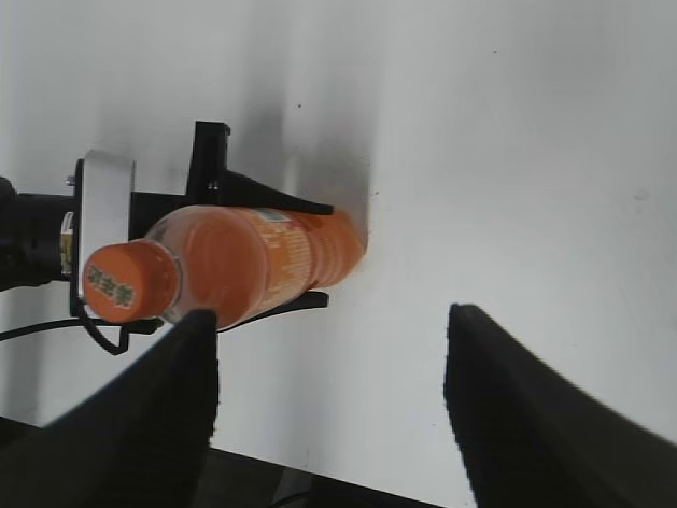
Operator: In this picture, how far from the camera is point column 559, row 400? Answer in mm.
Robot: 81mm.
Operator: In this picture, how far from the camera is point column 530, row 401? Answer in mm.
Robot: 81mm.
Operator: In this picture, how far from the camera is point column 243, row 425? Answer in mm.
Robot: 458mm.
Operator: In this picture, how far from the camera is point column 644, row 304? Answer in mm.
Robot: 345mm.
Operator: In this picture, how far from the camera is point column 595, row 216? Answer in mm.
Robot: 349mm.
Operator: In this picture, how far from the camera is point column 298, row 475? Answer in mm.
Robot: 459mm.
